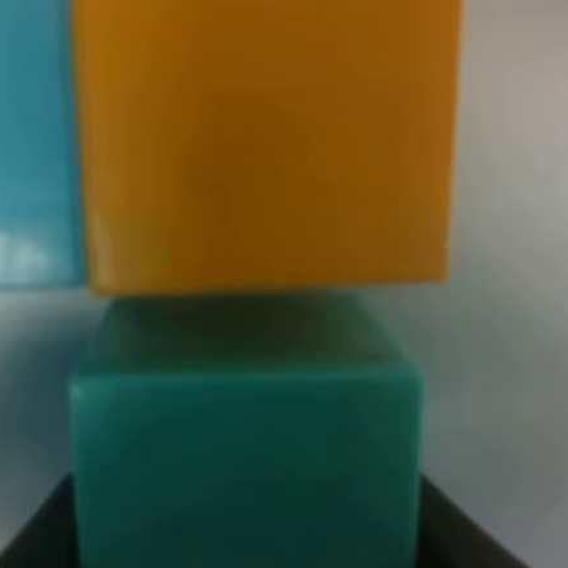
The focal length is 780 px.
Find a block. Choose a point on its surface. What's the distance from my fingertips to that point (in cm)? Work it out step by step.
Where the fingertips would meet: pixel (221, 506), depth ~ 12.0 cm
Block: pixel (244, 429), depth ~ 9.0 cm
Forward = object depth - fingertip depth = 9.0 - 12.0 = -3.0 cm
Right of the fingertips ~ 0.2 cm
Down from the fingertips ~ -1.6 cm
Total distance = sqrt(forward**2 + right**2 + down**2) = sqrt((-3.0)**2 + 0.2**2 + (-1.6)**2) = 3.4 cm
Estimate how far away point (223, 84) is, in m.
0.078
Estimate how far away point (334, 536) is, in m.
0.094
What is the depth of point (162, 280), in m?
0.081
